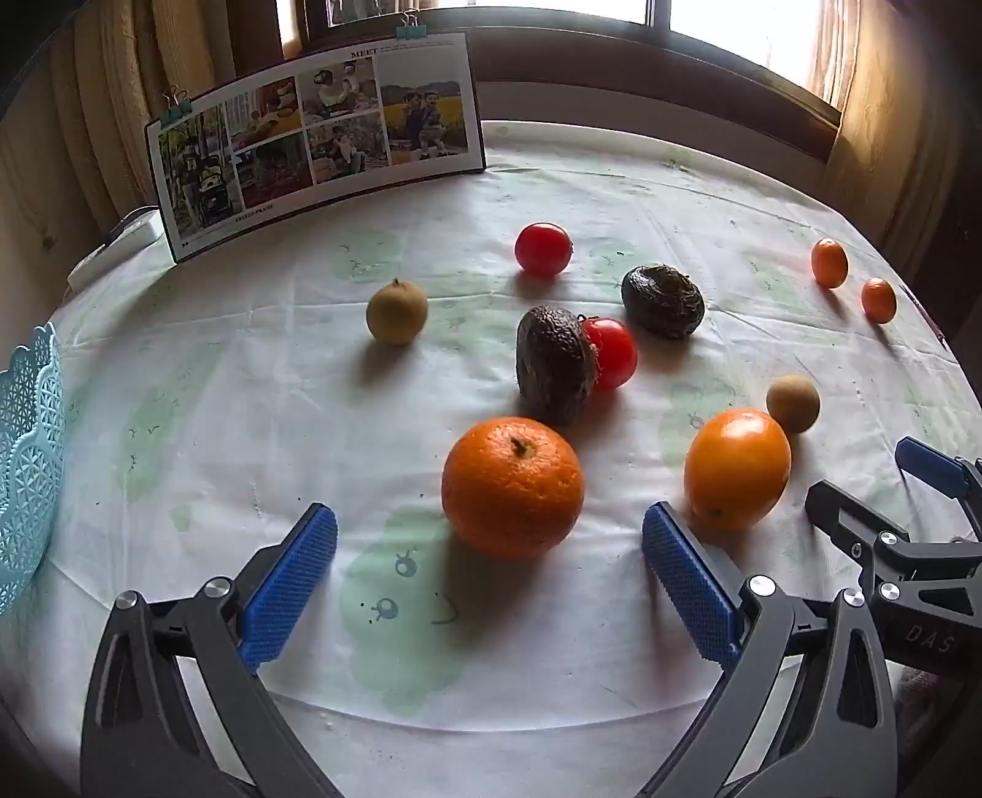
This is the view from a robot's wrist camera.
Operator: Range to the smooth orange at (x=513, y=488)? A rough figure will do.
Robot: 0.09 m
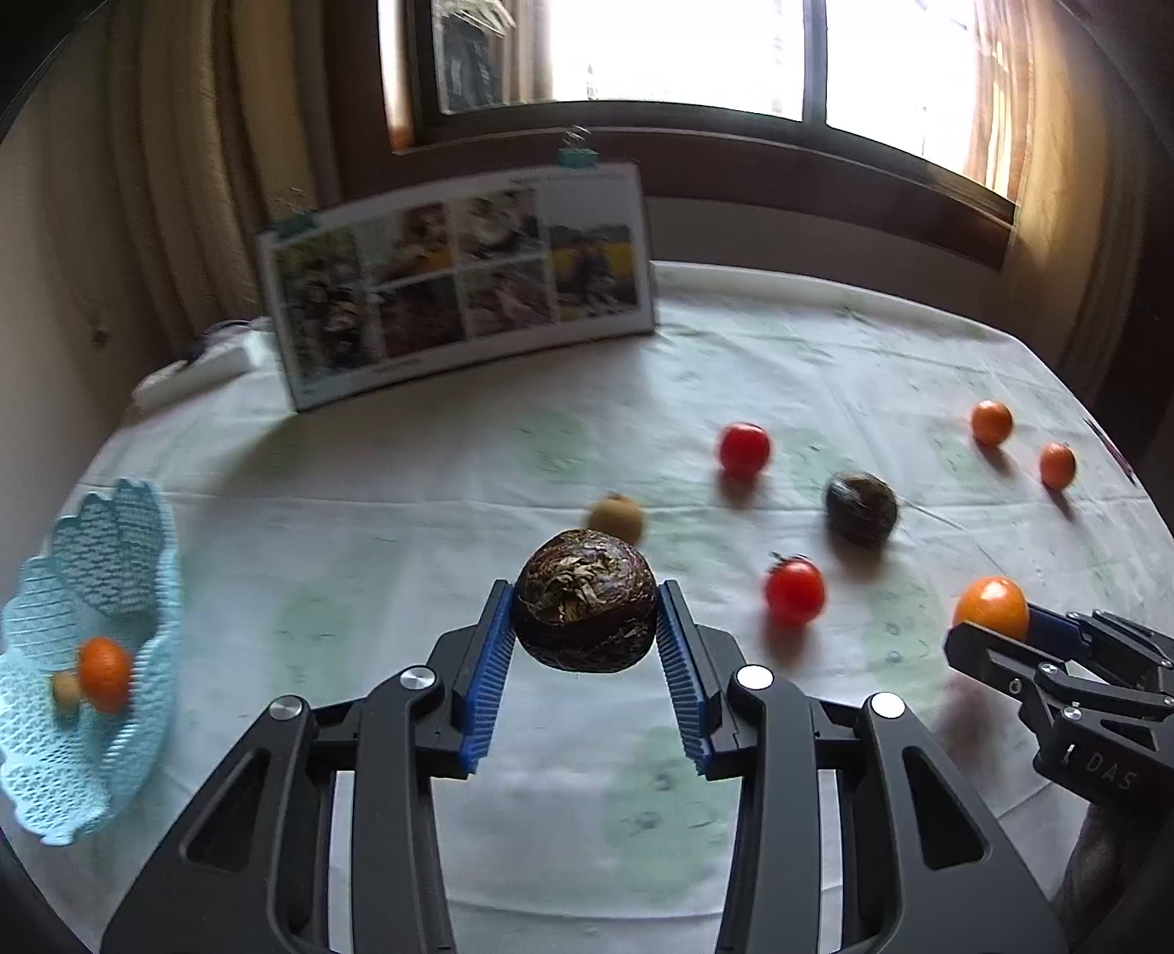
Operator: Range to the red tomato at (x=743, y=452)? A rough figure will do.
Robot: 0.22 m
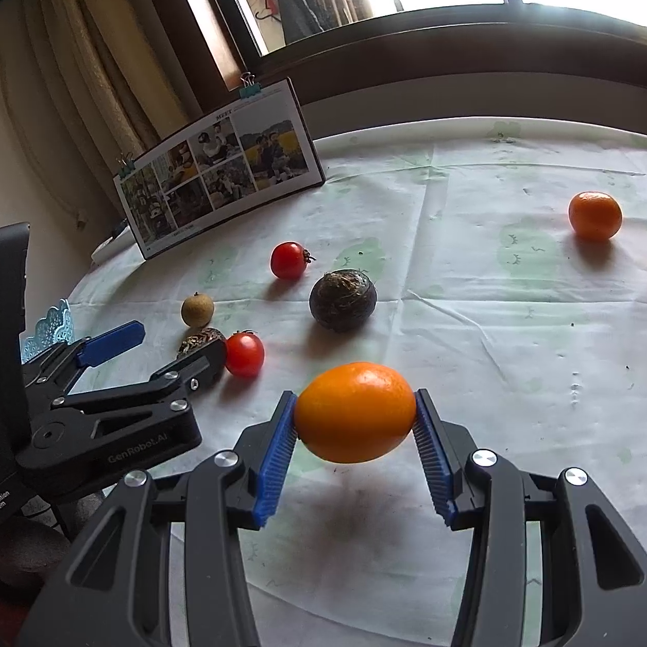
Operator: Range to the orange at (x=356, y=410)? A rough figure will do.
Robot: 0.10 m
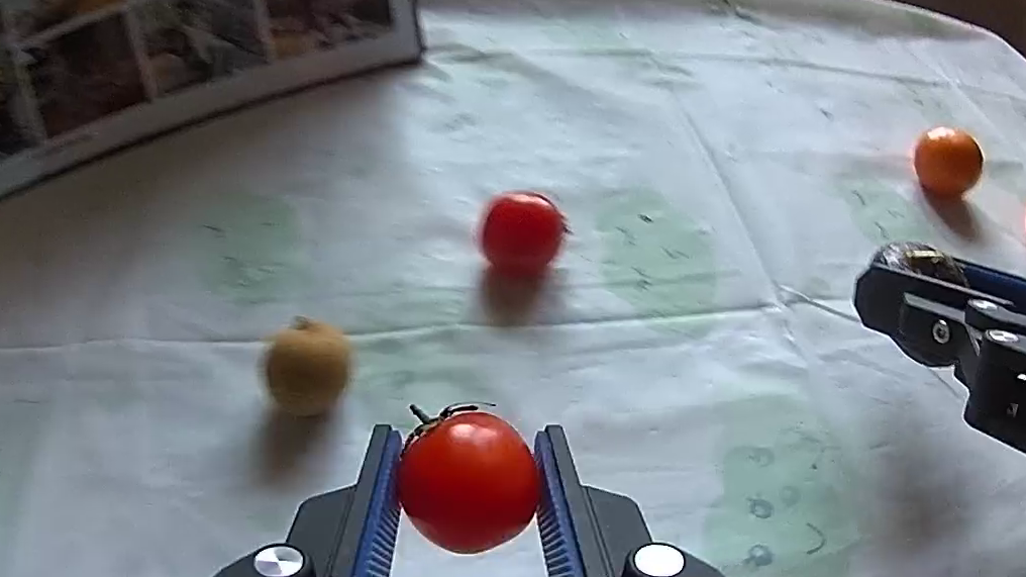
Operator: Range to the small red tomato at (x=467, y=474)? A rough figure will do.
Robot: 0.10 m
